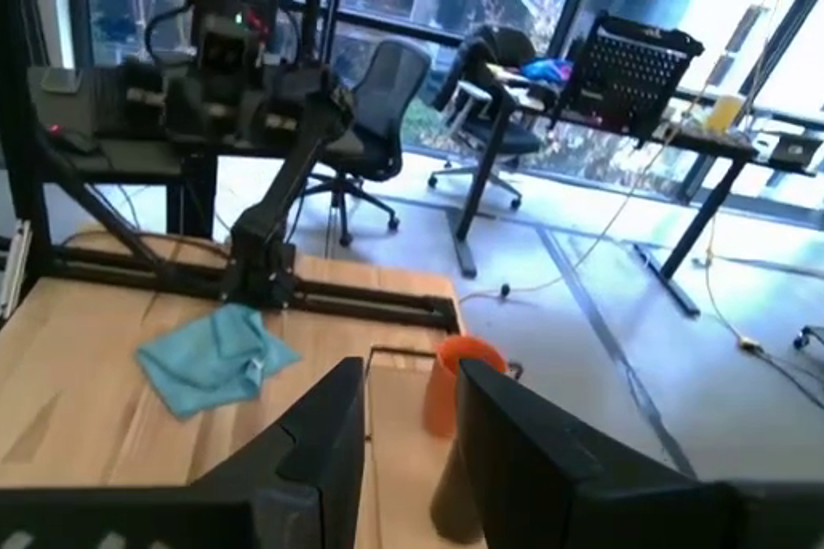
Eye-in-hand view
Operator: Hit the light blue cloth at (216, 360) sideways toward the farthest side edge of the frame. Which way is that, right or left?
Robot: right
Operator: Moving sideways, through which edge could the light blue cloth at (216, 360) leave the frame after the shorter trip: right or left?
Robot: left
